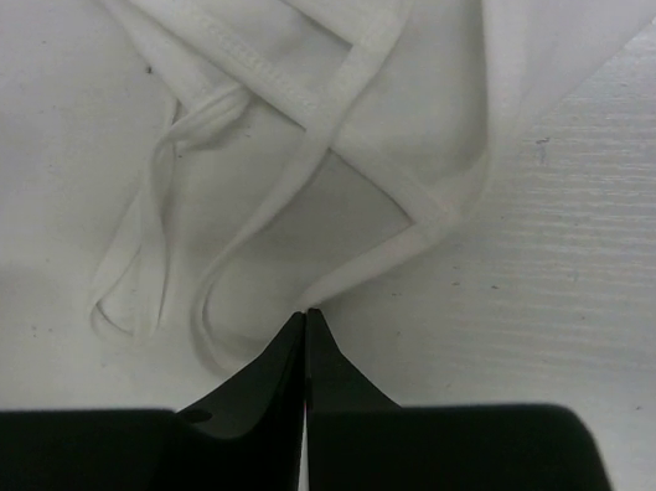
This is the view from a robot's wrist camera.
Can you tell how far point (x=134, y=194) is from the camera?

The camera is 6.2 in from point (x=134, y=194).

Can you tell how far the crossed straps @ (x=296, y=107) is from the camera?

The camera is 5.3 in from the crossed straps @ (x=296, y=107).

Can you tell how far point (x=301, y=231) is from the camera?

The camera is 5.7 in from point (x=301, y=231).

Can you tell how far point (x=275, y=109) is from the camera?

The camera is 5.4 in from point (x=275, y=109).

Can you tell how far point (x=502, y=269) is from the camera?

The camera is 5.2 in from point (x=502, y=269).

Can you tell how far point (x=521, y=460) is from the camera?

The camera is 1.2 in from point (x=521, y=460).

